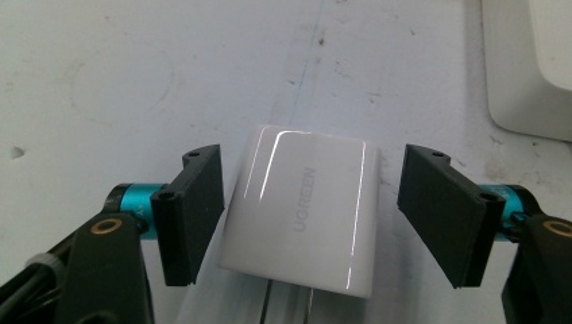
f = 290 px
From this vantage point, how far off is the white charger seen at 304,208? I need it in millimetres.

89 mm.

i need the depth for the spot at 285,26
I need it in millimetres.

155 mm.

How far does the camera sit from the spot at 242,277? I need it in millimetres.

108 mm.

